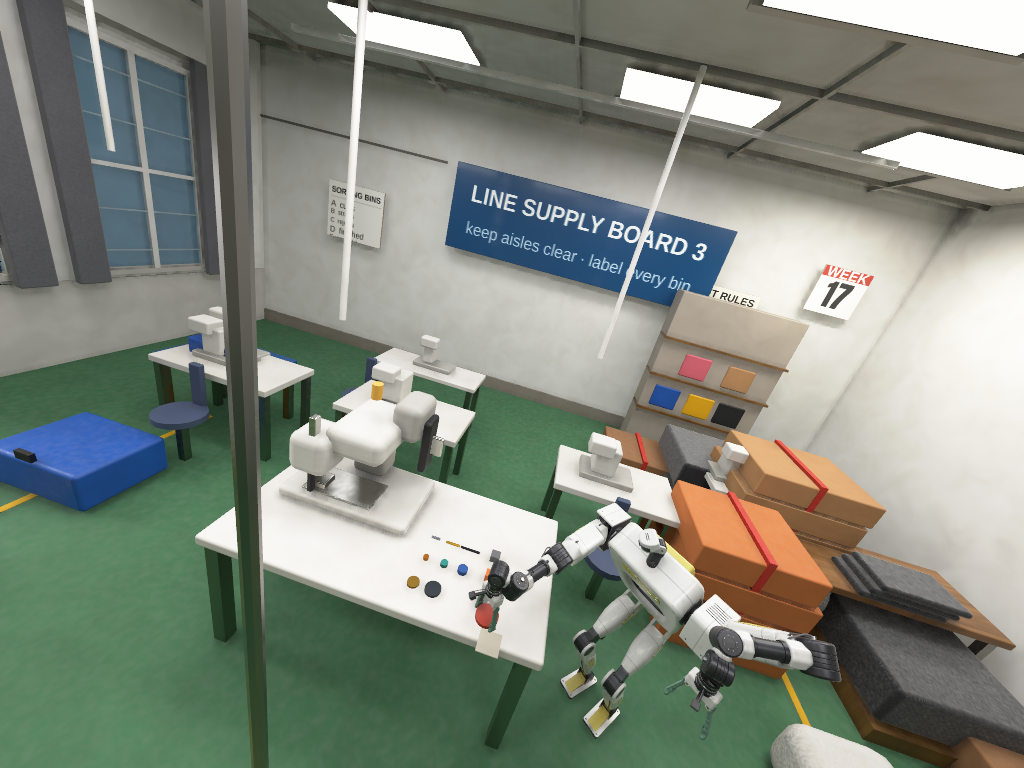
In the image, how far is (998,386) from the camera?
3307mm

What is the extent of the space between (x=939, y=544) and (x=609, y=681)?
3.805 metres

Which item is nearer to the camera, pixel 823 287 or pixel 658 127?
pixel 658 127

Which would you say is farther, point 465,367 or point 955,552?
point 465,367

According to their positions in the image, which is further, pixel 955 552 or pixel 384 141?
pixel 384 141

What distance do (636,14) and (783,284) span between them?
373.8 centimetres

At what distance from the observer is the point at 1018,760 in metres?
2.182

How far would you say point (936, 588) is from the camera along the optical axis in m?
2.707

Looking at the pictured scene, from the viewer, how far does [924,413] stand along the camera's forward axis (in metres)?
3.867

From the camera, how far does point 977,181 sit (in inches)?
124.71

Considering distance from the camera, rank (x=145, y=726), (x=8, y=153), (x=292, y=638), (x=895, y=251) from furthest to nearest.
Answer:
(x=895, y=251) > (x=8, y=153) > (x=292, y=638) > (x=145, y=726)

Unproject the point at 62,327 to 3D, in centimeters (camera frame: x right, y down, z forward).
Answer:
(-461.1, -58.0, 377.2)

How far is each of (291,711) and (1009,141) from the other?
576.1 centimetres

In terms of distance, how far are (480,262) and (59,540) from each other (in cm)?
470.4

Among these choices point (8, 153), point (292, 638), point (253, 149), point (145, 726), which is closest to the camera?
point (145, 726)

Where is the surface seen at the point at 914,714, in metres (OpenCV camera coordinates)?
(2.483, 2.039, 2.268)

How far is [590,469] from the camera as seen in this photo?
3002 millimetres

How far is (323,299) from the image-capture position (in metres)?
5.982

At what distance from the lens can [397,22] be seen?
3091mm

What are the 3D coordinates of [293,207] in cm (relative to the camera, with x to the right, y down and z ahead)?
(-329.7, -266.4, 555.0)

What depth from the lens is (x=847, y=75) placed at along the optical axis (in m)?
2.364

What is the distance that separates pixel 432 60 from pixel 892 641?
5848 mm

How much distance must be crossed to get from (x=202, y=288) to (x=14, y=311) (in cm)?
181.6
